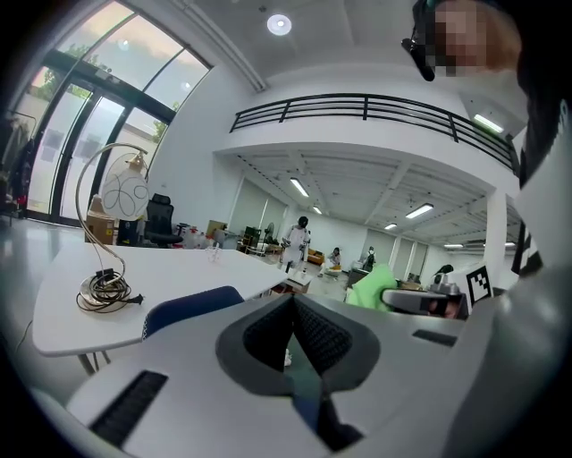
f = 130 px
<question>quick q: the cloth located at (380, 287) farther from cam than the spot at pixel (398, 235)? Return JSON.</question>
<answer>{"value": false}</answer>
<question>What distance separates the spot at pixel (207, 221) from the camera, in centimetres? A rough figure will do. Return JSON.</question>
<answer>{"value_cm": 314}</answer>
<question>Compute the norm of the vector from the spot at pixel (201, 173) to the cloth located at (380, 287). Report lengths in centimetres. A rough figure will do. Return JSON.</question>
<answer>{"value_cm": 356}</answer>
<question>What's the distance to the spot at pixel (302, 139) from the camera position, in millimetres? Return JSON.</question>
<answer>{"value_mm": 1803}</answer>
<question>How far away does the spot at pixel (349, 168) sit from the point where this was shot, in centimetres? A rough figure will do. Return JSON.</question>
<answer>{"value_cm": 249}</answer>
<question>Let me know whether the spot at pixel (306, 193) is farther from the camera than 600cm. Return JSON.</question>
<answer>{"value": false}</answer>
